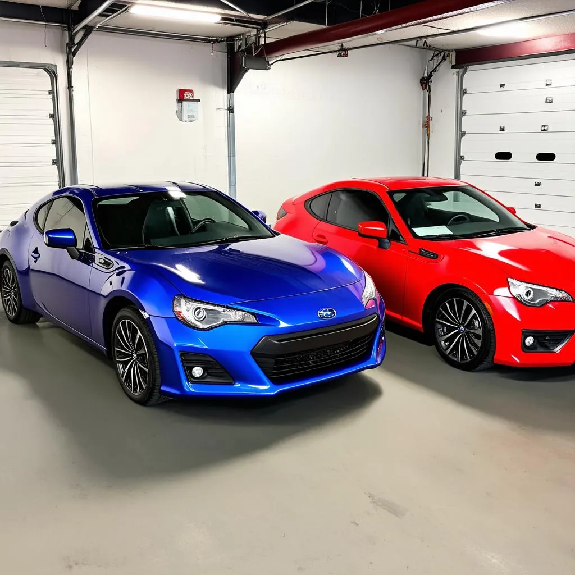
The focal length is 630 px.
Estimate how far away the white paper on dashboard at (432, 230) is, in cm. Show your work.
Edge pixels: (413, 231), (449, 230)
Actual size ≈ 29.5 cm
Size in the image = √((449 - 413)² + (231 - 230)²) = 36 px
Distance from the camera = focal length · actual size / size in the image = 630 · 29.5 / 36 = 516.2 cm
